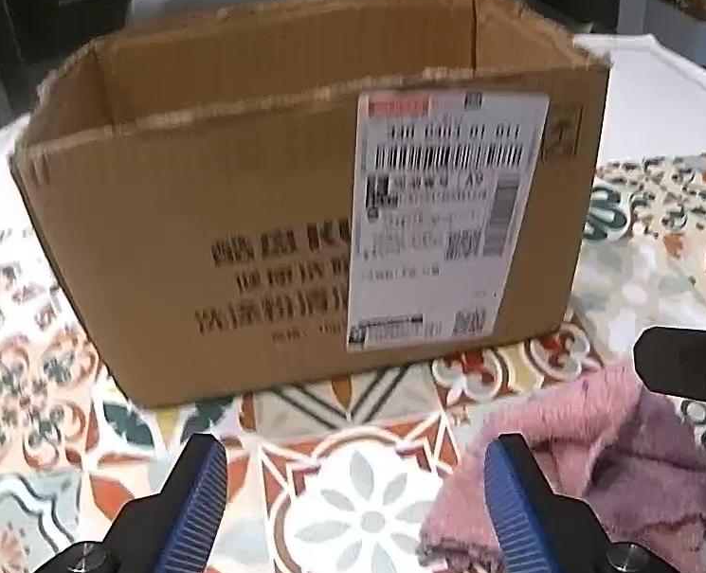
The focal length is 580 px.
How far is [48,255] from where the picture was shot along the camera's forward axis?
20.9 cm

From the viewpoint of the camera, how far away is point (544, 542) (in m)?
0.085

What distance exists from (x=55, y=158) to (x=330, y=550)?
0.604 ft

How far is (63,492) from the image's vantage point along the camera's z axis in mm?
244

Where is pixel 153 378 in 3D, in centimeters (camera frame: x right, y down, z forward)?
(-9.4, 4.3, 26.0)

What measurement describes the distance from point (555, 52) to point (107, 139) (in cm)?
18.7

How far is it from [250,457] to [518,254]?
15.2 cm

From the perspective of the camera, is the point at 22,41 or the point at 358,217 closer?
the point at 358,217

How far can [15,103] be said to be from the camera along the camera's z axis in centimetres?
140.1

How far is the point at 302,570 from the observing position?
8.46 inches

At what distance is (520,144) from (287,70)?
160mm

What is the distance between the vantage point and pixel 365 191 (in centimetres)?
21.4

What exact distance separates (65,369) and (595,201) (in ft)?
1.192

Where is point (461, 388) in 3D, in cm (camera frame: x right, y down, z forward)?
(5.3, 5.0, 27.7)

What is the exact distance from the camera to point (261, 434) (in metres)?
0.266

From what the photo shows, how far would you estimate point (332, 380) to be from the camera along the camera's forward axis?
287 mm

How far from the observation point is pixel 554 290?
0.888ft

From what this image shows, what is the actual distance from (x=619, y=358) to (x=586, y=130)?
13.0cm

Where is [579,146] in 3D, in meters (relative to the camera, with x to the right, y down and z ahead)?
(0.091, -0.057, 0.217)

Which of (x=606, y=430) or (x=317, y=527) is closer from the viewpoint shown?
(x=606, y=430)

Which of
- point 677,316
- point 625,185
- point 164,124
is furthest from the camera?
point 625,185

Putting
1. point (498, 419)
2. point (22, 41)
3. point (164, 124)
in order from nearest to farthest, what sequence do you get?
point (164, 124), point (498, 419), point (22, 41)

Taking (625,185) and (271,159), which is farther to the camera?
(625,185)
